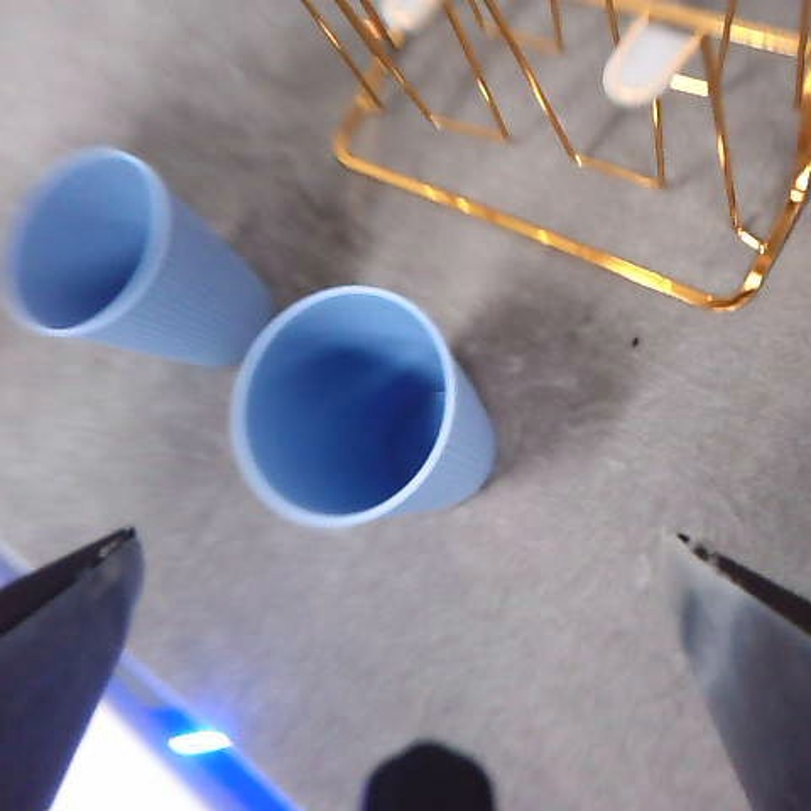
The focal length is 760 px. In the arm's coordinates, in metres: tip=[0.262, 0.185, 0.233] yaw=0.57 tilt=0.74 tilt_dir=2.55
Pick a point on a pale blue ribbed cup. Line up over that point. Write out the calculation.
Pale blue ribbed cup: at (114, 262)
Going straight down, the gripper lands at: (588, 619)
Offset right in the image: about -0.212 m
Offset up in the image: about 0.164 m
Image right, in the arm's axes = (cos(yaw), sin(yaw)) = (cos(0.57), sin(0.57)) = (0.842, 0.540)
Image up, in the arm's axes = (-sin(yaw), cos(yaw)) = (-0.540, 0.842)
Move = offset right * image right + offset up * image up = -0.212 * (0.842, 0.540) + 0.164 * (-0.540, 0.842) = (-0.267, 0.024) m
Goal = tip + move = (0.262, 0.185) + (-0.267, 0.024) = (-0.005, 0.209) m
Length of the move = sqrt((-0.267)^2 + 0.024^2) = 0.268 m
Lined up before moving (within 0.02 m)? 0.268 >= 0.02, so no
